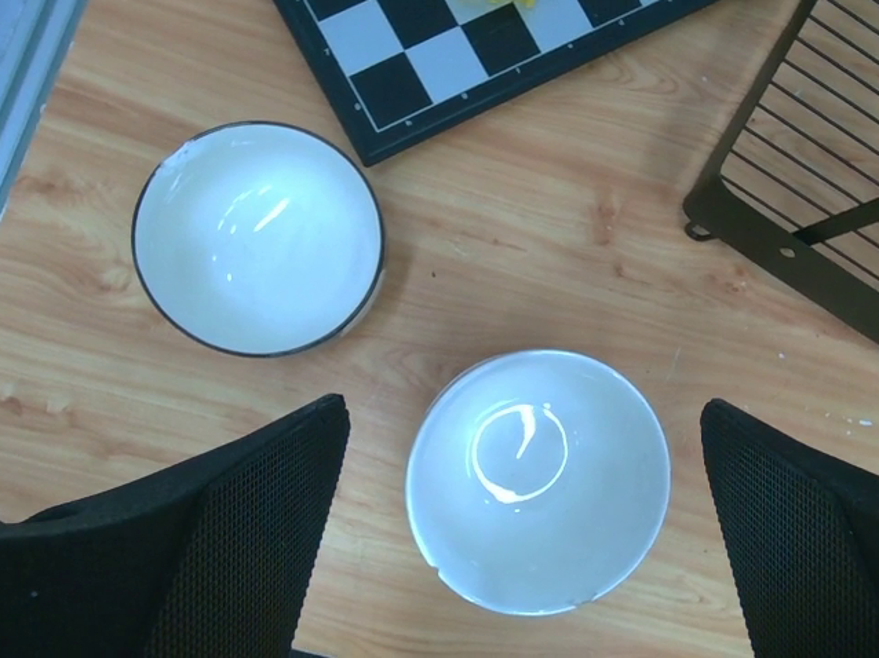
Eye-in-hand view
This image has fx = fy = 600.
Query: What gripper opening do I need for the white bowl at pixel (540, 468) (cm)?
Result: 11.6 cm
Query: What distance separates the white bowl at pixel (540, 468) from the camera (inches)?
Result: 12.2 in
